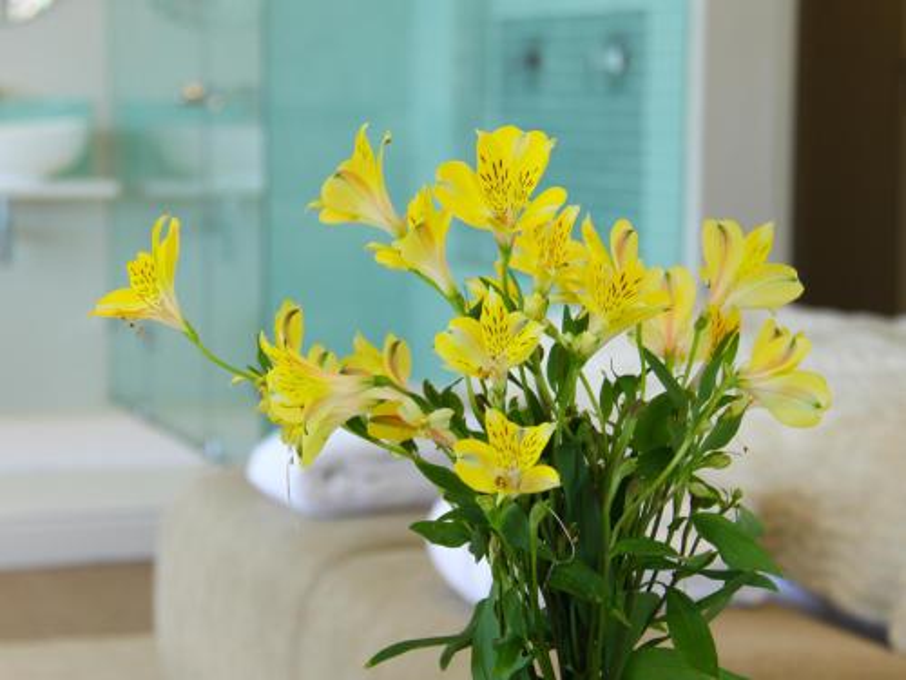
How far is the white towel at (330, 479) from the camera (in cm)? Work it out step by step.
Edge pixels: (246, 479), (417, 469)
True size ≈ 19.6 cm
Apparent size = √((417 − 246)² + (479 − 469)²) = 171 px
Focal length ≈ 2280 px
Distance = focal length × true size ÷ apparent size = 2280 × 19.6 ÷ 171 = 261.3 cm
